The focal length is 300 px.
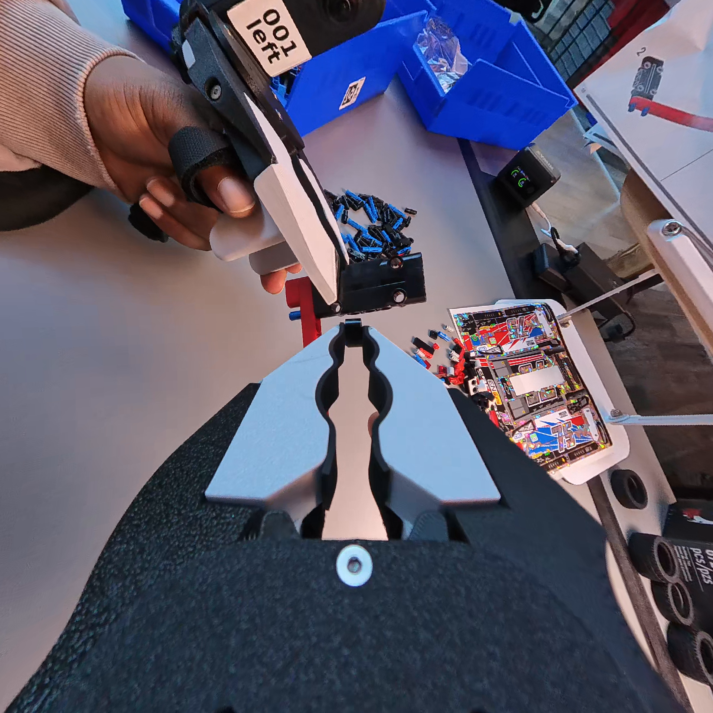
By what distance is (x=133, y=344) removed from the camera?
0.20m

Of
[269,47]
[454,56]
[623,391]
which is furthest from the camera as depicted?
[454,56]

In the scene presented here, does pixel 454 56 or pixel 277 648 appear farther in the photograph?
pixel 454 56

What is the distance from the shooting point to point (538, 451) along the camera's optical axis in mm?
317

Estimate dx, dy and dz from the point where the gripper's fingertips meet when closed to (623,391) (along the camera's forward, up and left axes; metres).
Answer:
(0.286, -0.065, -0.391)

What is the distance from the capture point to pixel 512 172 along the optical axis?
0.49 meters

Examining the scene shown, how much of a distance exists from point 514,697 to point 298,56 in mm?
272

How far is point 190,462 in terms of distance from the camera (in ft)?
0.23

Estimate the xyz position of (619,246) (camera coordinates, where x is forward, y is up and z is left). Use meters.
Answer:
(2.568, 0.945, -2.255)

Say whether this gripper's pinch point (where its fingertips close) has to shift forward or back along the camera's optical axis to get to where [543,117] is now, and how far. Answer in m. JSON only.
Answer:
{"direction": "forward", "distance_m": 0.368}

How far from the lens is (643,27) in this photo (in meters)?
3.07

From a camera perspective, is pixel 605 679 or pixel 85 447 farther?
pixel 85 447

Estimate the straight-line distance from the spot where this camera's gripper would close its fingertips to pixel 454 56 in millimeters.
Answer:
641

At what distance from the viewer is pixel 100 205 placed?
0.22 meters

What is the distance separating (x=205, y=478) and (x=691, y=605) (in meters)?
0.51

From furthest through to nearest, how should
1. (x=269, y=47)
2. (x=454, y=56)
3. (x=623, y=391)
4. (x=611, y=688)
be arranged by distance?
(x=454, y=56) > (x=623, y=391) > (x=269, y=47) > (x=611, y=688)

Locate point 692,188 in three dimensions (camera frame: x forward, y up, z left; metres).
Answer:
(0.228, 0.128, -0.256)

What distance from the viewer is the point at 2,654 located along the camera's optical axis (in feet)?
0.43

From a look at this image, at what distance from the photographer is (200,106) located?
0.484 ft

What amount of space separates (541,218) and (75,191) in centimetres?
63.2

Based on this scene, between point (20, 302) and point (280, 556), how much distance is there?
23.7 cm

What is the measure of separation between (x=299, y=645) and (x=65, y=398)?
20.8 cm

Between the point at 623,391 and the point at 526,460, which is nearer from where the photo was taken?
the point at 526,460

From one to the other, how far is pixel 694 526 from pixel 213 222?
57.7cm

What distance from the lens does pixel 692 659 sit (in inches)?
11.13

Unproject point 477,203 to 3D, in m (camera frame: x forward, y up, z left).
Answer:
(0.456, 0.234, -0.185)

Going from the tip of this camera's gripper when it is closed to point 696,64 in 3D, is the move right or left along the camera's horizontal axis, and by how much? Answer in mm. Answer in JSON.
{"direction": "right", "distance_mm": 258}
